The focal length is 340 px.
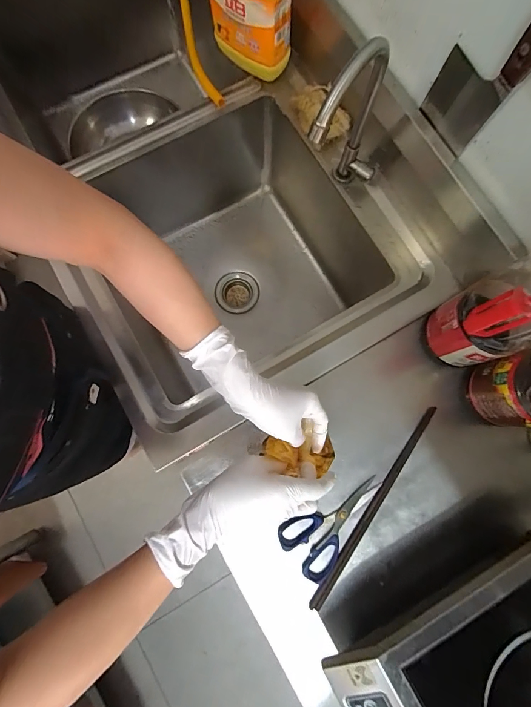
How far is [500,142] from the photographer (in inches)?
17.83

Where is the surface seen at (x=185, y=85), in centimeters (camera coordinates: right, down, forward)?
(-25.5, -85.1, 108.0)

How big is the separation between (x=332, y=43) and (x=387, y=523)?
818 millimetres

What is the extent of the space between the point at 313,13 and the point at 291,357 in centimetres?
58.7

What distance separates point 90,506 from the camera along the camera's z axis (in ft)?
4.286

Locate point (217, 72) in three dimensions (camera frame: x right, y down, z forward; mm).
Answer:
(-127, -739, 893)

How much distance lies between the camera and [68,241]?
28.8cm

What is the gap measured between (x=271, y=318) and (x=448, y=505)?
0.561 meters

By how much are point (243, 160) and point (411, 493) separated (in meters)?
0.822

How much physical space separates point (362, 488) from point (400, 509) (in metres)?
0.069

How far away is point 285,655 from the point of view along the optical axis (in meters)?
0.525

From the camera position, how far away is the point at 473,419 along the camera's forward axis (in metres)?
0.606

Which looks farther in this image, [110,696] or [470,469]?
[110,696]

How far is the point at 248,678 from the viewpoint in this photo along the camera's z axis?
1149 millimetres

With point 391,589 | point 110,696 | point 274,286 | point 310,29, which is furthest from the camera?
point 110,696

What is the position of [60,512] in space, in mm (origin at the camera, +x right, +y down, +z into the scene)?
(-767, 595, 1272)

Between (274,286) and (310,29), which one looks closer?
(310,29)

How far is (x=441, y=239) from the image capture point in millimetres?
590

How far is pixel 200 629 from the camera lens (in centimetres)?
118.5

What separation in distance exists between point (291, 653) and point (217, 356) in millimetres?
496

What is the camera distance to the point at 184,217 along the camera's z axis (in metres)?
0.875

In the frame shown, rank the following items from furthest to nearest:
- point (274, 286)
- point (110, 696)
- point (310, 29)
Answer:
1. point (110, 696)
2. point (274, 286)
3. point (310, 29)

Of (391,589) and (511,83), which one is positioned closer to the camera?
(511,83)
